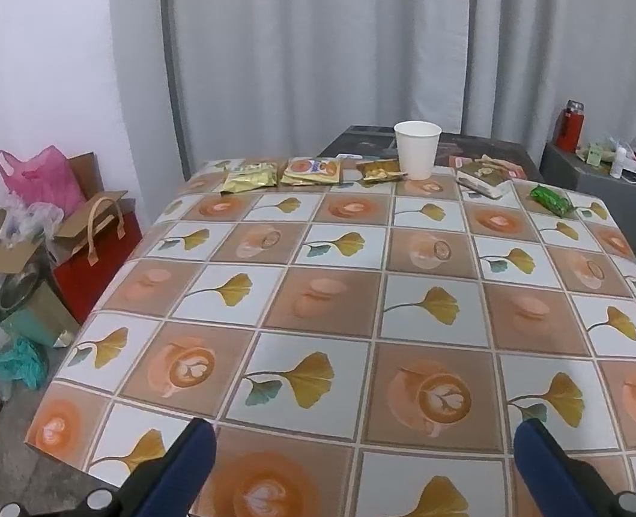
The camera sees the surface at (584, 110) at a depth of 99.4 cm.
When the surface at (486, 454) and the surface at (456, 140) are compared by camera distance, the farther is the surface at (456, 140).
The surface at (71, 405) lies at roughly 25.4 cm from the camera.
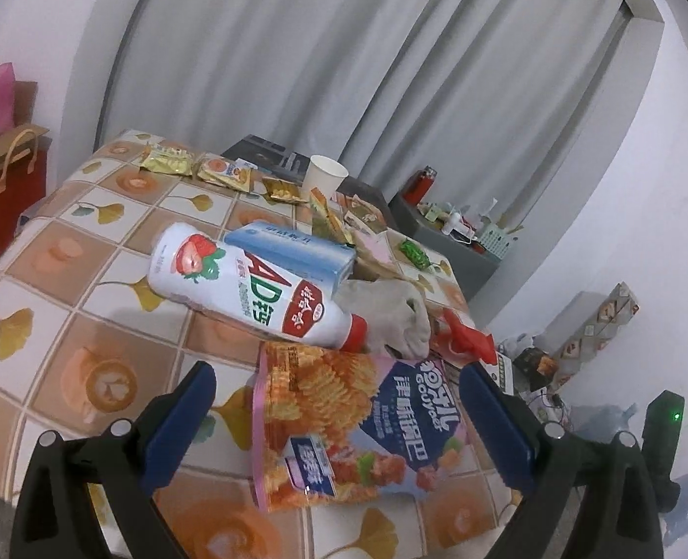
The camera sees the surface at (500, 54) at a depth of 91.3 cm.
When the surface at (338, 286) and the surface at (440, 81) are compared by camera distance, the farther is the surface at (440, 81).
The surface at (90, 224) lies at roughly 23.9 cm from the camera.
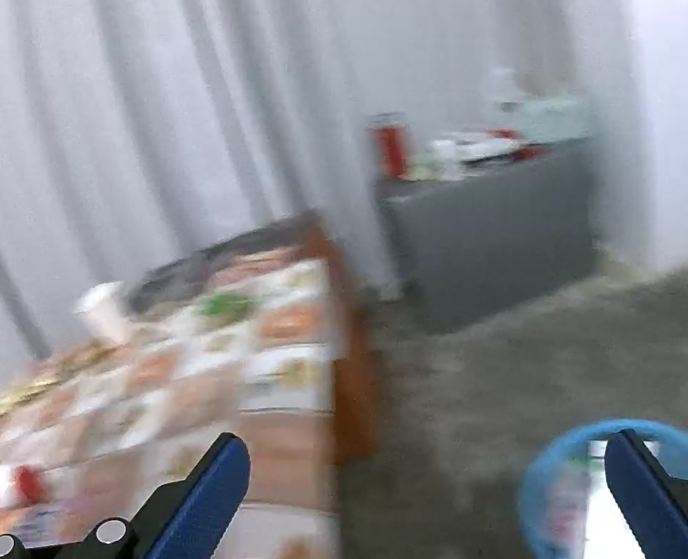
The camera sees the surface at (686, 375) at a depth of 70.4 cm.
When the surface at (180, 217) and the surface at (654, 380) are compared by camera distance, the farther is the surface at (180, 217).
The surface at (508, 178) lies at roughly 101.4 cm from the camera.
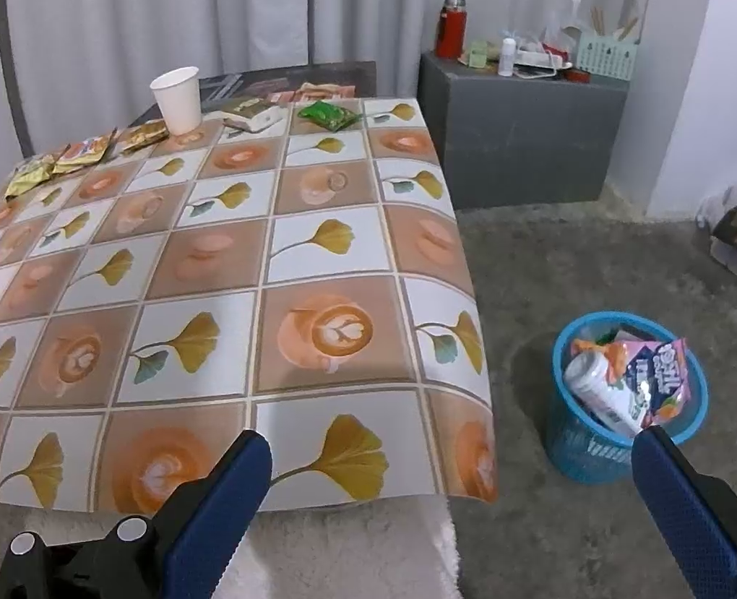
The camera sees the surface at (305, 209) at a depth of 38.4 cm.
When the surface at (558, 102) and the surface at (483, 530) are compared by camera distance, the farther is the surface at (558, 102).
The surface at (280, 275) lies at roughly 31.7 cm from the camera.
